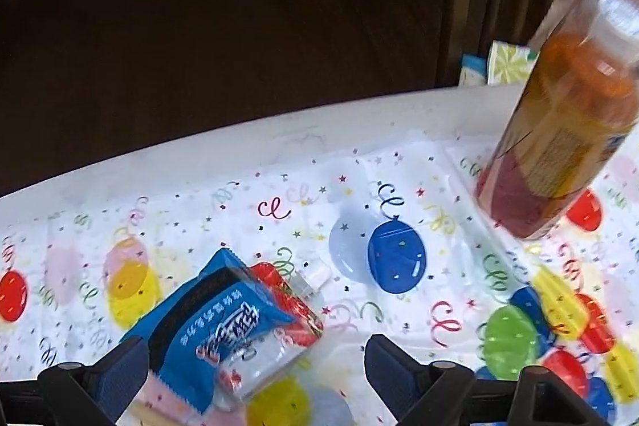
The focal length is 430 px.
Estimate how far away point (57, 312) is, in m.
0.321
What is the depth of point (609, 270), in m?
0.242
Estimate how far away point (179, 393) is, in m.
0.225
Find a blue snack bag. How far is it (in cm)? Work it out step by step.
Position in the image: (222, 309)
Edge pixels: (159, 378), (257, 279)
Size in the image = sqrt((257 - 159)**2 + (378 - 279)**2) = 139 px
True size ~ 8.1 cm
Depth = focal length * true size / size in the image = 430 * 8.1 / 139 = 25.1 cm
